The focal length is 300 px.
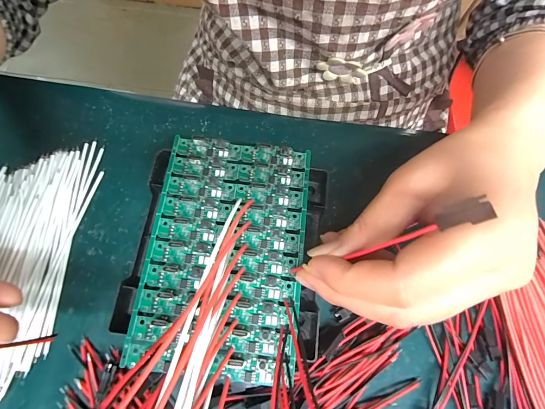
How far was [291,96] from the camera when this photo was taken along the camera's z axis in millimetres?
285

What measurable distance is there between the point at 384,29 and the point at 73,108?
0.786ft

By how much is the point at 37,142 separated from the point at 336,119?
254 mm

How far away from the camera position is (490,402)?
0.18 m

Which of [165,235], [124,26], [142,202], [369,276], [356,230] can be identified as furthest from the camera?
[124,26]

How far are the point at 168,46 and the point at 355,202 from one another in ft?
4.50

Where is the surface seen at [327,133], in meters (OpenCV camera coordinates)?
(0.043, -0.056, 0.236)

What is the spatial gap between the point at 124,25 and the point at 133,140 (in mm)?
1281

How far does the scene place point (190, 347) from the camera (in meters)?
0.14

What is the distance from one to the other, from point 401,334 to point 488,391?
57 mm

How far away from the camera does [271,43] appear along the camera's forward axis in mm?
233

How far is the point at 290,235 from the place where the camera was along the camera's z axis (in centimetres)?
18.4

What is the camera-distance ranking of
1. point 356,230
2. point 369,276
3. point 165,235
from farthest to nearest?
point 165,235, point 356,230, point 369,276

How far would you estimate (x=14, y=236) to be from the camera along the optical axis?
0.19 metres

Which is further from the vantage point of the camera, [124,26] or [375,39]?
[124,26]

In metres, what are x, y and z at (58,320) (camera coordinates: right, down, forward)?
(-0.132, 0.071, 0.183)

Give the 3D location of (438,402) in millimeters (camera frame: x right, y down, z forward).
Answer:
(94, 112, 174)

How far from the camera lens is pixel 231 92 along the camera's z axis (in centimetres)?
33.1

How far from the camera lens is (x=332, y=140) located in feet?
0.77

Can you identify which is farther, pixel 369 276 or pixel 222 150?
pixel 222 150

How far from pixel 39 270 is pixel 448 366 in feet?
0.84

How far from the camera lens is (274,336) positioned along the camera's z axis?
0.542 ft
